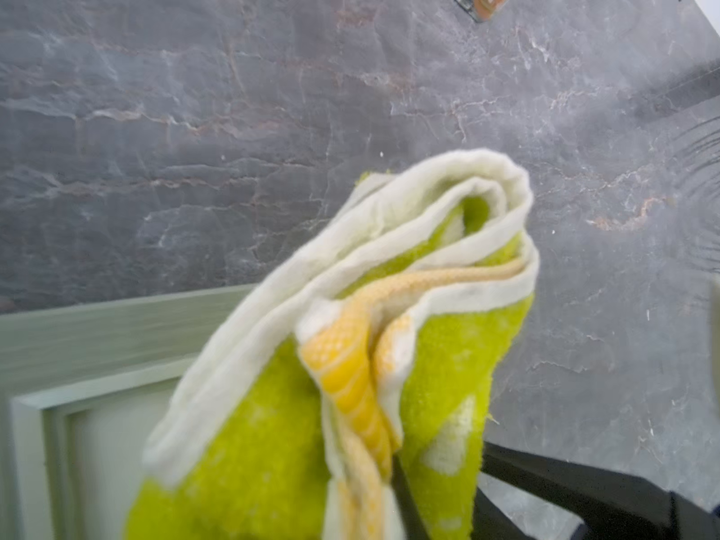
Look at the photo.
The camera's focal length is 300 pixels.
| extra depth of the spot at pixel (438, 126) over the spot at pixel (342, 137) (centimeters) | 2.7 |
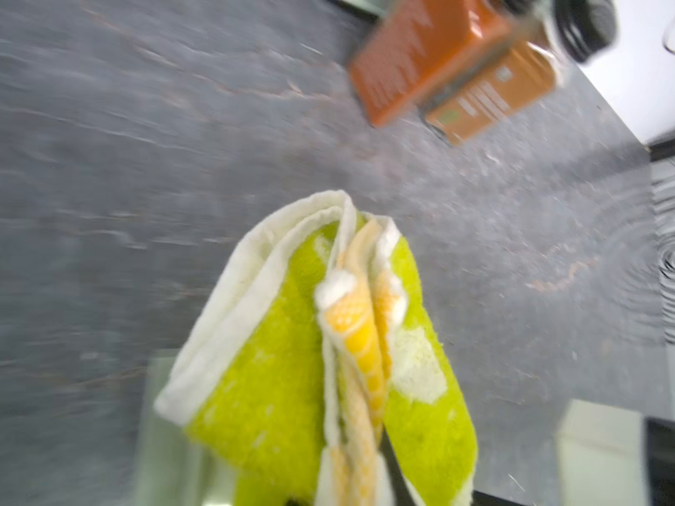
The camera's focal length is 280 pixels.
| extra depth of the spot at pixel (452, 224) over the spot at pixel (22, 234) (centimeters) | 11.4 |
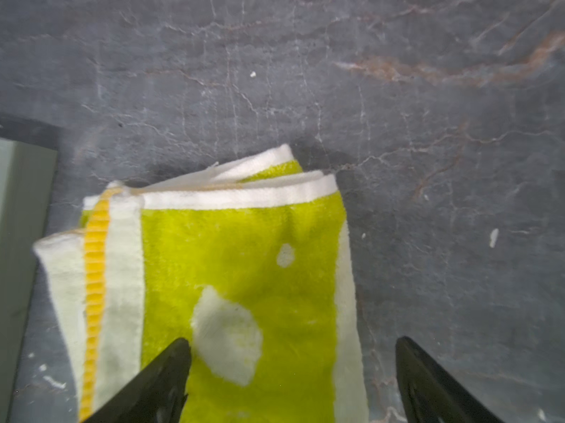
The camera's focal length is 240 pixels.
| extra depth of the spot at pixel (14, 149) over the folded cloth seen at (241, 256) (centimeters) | 2.4 |
